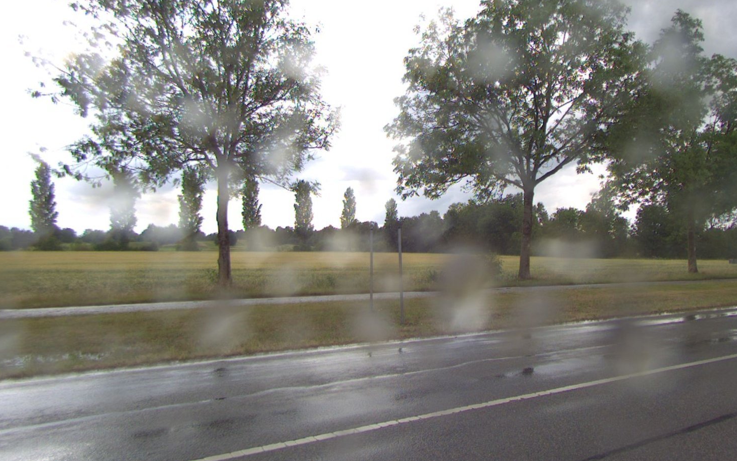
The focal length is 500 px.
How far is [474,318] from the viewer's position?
33.5ft

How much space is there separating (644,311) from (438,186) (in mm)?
13488

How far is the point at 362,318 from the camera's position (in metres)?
10.6

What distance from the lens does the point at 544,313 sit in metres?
10.8

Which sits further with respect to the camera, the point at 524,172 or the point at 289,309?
the point at 524,172

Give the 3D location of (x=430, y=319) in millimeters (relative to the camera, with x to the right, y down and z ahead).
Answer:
(1313, 1801, 10432)

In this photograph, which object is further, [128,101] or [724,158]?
[724,158]

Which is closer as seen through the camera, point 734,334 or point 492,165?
point 734,334

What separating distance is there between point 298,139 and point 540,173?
37.7ft

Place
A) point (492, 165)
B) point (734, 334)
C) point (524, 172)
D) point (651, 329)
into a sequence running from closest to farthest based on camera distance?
point (734, 334)
point (651, 329)
point (492, 165)
point (524, 172)

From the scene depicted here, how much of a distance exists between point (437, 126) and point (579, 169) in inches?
218

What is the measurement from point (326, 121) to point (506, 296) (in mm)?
8479

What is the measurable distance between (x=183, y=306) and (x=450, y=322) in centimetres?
623

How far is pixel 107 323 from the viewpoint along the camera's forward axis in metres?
9.62

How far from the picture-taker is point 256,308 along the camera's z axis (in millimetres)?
11580

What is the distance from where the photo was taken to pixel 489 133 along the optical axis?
23.2 m

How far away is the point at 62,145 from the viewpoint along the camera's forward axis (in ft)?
44.7

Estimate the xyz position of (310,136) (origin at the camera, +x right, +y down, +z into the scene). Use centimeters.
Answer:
(-202, -321, 1777)

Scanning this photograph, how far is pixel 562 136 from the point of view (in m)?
21.1

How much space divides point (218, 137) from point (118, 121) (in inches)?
134

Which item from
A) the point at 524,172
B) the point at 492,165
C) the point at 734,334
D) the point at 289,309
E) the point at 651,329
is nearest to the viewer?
the point at 734,334

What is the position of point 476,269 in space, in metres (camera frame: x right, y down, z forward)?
(4.87, 1.68, 22.26)

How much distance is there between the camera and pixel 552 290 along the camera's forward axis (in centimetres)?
1589
